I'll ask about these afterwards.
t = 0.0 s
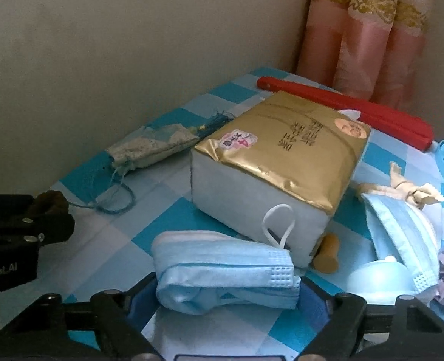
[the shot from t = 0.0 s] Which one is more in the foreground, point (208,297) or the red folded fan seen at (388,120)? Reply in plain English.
point (208,297)
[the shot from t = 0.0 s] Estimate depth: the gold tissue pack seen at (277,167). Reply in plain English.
Estimated at 158 millimeters.
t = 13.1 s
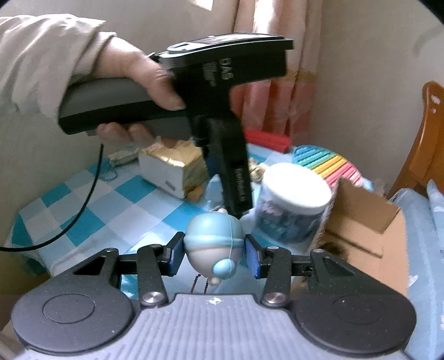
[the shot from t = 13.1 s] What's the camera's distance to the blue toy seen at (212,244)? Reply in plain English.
126 millimeters, roughly.
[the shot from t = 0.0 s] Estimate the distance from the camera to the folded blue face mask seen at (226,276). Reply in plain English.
123 millimeters or so.
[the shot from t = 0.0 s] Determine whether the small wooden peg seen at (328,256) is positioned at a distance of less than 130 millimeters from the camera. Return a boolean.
false
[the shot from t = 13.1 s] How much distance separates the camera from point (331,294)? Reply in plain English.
That's 57 millimeters.
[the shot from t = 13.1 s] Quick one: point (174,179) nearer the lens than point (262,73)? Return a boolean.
false
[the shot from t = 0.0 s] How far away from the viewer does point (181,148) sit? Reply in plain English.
Looks like 237 millimeters.
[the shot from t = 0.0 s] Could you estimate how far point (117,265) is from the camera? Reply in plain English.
166 millimeters.
